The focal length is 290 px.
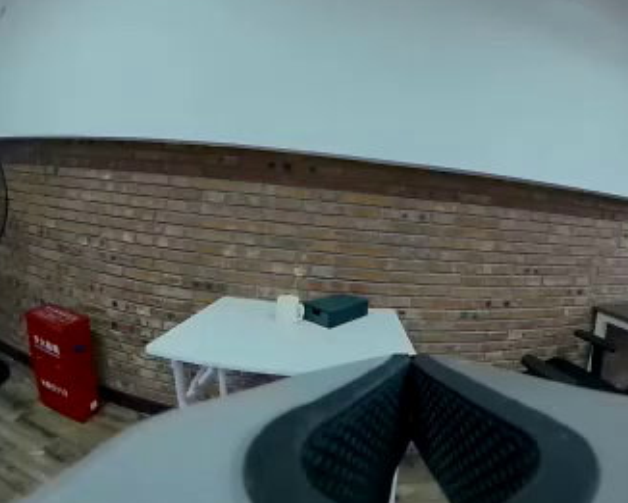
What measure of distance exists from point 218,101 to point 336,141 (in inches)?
21.56

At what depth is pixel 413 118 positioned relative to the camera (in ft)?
3.55

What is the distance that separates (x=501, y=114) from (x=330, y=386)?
140.2 cm

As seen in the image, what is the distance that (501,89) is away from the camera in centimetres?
100.8

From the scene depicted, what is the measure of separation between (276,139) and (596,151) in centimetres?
158.2

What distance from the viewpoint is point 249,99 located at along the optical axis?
1.17m

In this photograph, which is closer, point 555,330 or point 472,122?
point 472,122

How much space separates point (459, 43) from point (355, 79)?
0.54 m

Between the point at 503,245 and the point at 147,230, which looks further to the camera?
the point at 147,230

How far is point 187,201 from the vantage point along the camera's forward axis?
1.39 metres

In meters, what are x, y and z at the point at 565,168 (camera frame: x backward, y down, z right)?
(-1.002, -0.384, 1.175)

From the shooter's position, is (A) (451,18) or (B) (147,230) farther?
(B) (147,230)

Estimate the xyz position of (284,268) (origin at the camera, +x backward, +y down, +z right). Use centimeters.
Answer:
(-136.2, 7.9, -13.6)

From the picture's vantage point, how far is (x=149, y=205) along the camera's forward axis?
1.42 meters

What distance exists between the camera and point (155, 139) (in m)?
1.25

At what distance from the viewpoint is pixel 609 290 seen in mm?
1142

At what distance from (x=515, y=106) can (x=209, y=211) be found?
59.69 inches

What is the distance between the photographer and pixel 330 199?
51.40 inches

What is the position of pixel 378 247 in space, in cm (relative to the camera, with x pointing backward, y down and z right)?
(-129.9, -1.5, 28.8)

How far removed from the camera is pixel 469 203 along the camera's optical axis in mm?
1220

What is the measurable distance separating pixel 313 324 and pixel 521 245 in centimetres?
106.9
